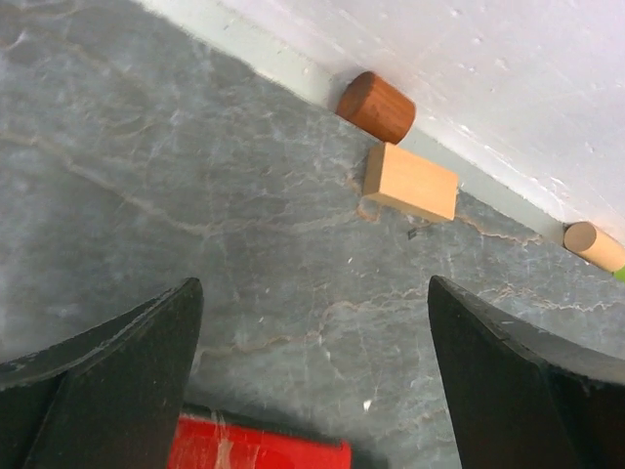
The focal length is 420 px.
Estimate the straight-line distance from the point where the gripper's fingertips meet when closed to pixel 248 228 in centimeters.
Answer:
4.0

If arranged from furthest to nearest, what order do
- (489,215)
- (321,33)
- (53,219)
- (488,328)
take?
(489,215), (321,33), (53,219), (488,328)

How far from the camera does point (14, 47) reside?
0.135 m

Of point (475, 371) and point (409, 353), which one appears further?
point (409, 353)

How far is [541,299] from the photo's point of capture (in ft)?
0.881

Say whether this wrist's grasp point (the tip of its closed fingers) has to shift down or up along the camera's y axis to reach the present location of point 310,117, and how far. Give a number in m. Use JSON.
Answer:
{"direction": "up", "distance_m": 0.072}

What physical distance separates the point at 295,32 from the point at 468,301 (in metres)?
0.142

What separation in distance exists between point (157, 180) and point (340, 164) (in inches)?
3.23

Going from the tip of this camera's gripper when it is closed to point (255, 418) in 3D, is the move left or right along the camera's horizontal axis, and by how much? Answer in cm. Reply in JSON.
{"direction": "left", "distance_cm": 2.2}

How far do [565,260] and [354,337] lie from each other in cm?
18.5

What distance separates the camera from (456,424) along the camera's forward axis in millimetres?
119

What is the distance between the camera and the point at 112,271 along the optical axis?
0.472 ft

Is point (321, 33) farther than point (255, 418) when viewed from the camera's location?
Yes

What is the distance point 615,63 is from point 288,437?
0.197 m

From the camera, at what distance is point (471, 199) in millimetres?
241

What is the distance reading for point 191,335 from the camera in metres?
0.138

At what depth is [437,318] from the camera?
0.135m

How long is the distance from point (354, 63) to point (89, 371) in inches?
7.05

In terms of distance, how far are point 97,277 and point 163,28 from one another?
95 mm

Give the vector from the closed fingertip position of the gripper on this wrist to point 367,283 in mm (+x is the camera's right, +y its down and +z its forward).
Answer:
(26, 4, 49)

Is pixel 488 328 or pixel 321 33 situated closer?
pixel 488 328

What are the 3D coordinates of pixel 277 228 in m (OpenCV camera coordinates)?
(-0.014, -0.003, 0.177)

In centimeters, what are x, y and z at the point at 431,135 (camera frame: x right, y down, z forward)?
(6.8, -5.7, 24.2)

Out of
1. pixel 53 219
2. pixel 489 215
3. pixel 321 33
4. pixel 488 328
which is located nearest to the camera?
pixel 488 328

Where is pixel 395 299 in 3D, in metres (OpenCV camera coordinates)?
(0.040, 0.032, 0.206)

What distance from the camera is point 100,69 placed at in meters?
0.148

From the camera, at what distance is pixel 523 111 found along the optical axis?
21.3 centimetres
